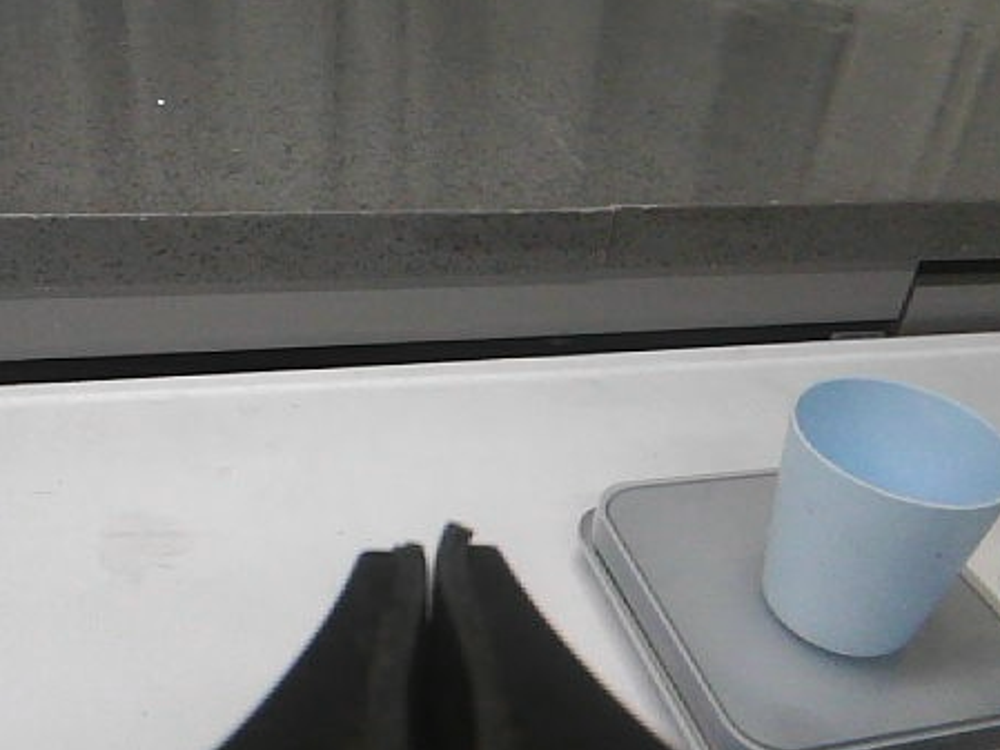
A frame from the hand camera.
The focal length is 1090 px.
Compute the depth of the cup in camera coordinates.
360 mm
Compute the depth of the scale in camera coordinates.
426 mm
What is the true length of the cup, not its size in pixels?
99 mm
